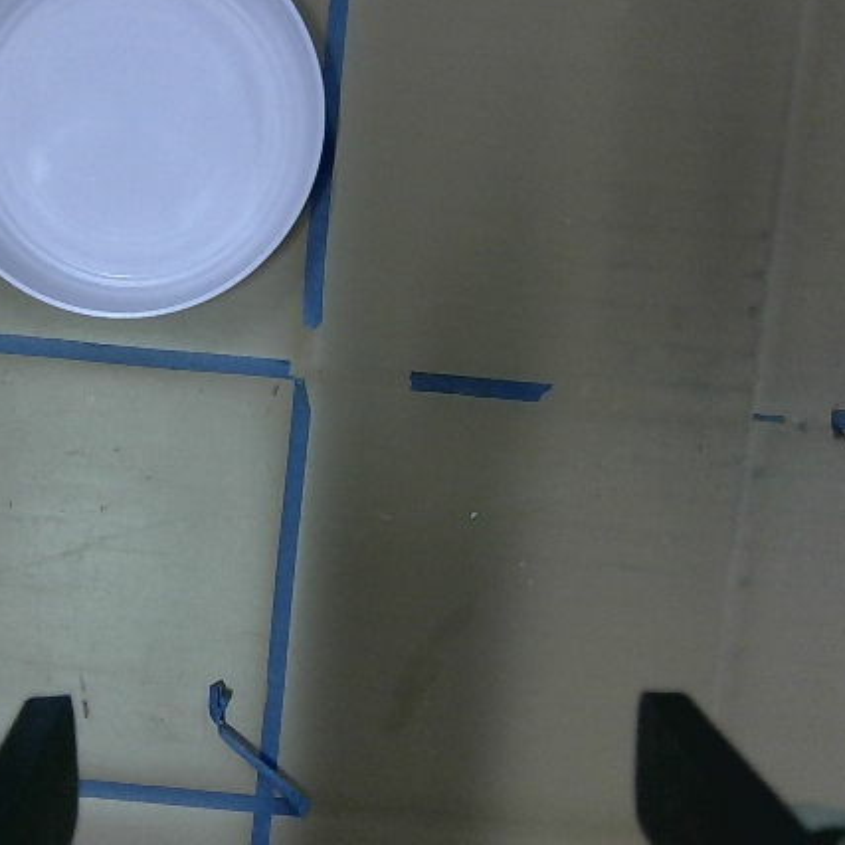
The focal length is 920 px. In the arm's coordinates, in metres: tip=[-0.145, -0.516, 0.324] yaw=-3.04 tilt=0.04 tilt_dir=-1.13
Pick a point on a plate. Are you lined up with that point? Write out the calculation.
Plate: pixel (123, 92)
Spot straight below the gripper: (323, 440)
Gap right in the image ≈ -0.101 m
Gap up in the image ≈ 0.183 m
Image right, in the arm's axes = (cos(yaw), sin(yaw)) = (cos(-3.04), sin(-3.04)) = (-0.995, -0.101)
Image up, in the arm's axes = (-sin(yaw), cos(yaw)) = (0.101, -0.995)
Move = gap right · image right + gap up · image up = -0.101 · (-0.995, -0.101) + 0.183 · (0.101, -0.995) = (0.119, -0.172) m
New position = tip + move = (-0.145, -0.516) + (0.119, -0.172) = (-0.026, -0.688) m
Length of the move = √(0.119² + (-0.172)²) = 0.209 m
Lined up (within 0.02 m)? 0.209 ≥ 0.02, so no
